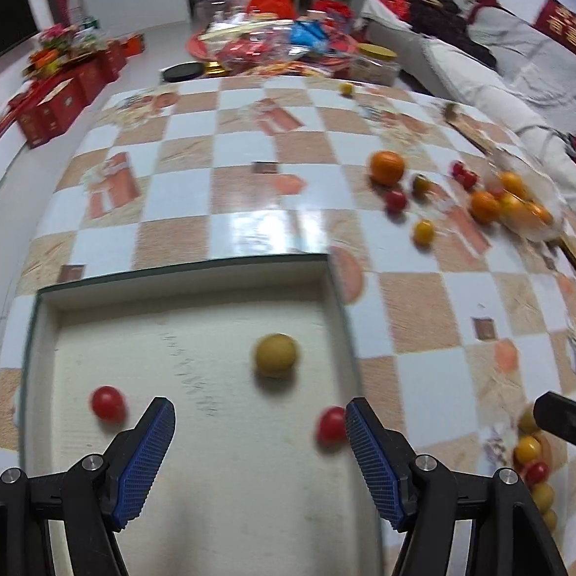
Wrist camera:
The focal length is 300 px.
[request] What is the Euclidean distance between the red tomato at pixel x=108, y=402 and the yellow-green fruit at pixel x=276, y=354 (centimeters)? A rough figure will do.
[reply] About 10cm.
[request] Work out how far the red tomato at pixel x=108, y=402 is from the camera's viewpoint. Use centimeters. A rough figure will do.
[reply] The camera is 16cm from the red tomato at pixel x=108, y=402.
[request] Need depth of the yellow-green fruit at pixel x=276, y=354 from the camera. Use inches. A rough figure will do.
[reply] Looks like 7in.
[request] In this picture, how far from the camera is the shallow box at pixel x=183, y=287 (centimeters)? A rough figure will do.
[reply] 20cm or so.
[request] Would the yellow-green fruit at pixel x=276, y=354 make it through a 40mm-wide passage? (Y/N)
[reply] Y.
